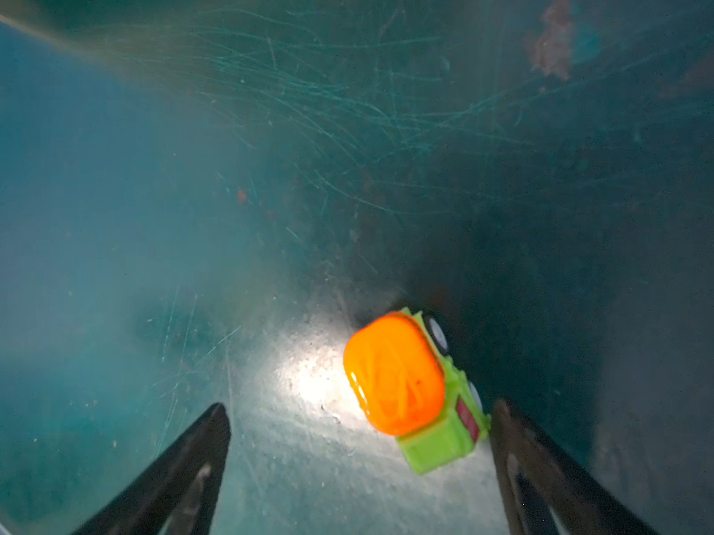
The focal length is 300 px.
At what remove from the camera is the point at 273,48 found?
5.19 inches

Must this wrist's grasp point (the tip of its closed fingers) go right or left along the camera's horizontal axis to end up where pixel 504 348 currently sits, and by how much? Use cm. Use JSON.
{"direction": "right", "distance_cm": 5.4}

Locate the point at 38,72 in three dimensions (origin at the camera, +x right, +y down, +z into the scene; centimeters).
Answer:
(-24.2, -13.8, 21.4)

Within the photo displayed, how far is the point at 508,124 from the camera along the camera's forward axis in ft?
0.324

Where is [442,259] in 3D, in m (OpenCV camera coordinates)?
(0.032, -0.003, 0.112)

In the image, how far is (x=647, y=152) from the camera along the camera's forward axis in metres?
0.086

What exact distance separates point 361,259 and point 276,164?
0.059 meters

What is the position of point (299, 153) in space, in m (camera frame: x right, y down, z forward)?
(-0.026, -0.048, 0.132)

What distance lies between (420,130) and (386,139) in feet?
0.043

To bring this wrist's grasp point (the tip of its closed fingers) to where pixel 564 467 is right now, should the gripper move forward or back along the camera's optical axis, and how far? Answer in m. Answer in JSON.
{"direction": "back", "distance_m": 0.026}

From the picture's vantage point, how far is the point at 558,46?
0.091 meters

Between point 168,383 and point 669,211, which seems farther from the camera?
point 168,383

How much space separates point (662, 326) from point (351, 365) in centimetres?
9.2

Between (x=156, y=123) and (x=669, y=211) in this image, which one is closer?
(x=669, y=211)

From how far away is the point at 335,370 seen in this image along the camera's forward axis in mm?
135

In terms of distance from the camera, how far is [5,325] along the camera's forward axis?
267 mm

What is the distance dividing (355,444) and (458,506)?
0.142ft

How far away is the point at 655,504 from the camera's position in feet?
0.313

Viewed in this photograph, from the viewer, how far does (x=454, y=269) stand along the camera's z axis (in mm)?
111

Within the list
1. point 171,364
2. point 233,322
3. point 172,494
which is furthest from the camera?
point 171,364

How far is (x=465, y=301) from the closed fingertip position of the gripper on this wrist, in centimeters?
5.4

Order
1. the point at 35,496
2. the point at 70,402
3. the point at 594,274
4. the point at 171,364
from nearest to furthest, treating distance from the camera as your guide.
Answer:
the point at 594,274
the point at 171,364
the point at 70,402
the point at 35,496

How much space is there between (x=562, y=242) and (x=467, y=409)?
58 mm

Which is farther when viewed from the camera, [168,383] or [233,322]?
[168,383]

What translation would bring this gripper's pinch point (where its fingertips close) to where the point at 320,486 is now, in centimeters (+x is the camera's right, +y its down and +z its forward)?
(-1.4, 4.9, 4.6)

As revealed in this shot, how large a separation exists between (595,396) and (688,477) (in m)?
0.028

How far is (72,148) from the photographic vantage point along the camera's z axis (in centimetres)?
20.4
